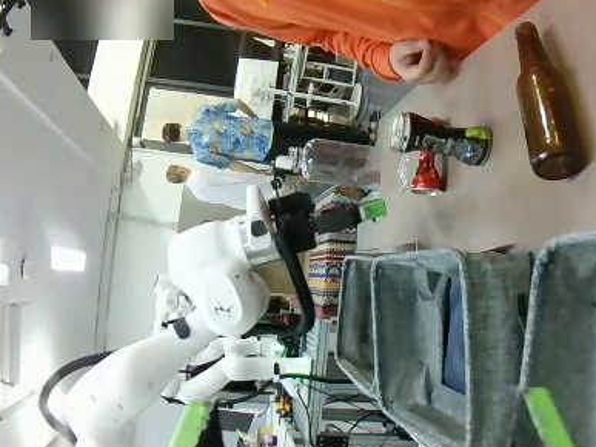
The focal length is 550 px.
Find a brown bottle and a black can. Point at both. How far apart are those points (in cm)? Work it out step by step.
Brown bottle: pixel (558, 153), depth ≈ 50.2 cm
Black can: pixel (416, 133), depth ≈ 68.4 cm
Offset in the image plane ≈ 12.9 cm
Depth offset = 68.4 − 50.2 = 18.2 cm
Straight-line distance = √(offset in the image plane² + depth offset²) = √(12.9² + 18.2²) = 22.3 cm
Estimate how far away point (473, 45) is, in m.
0.81
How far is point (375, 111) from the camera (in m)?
4.60
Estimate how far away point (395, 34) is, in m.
0.81
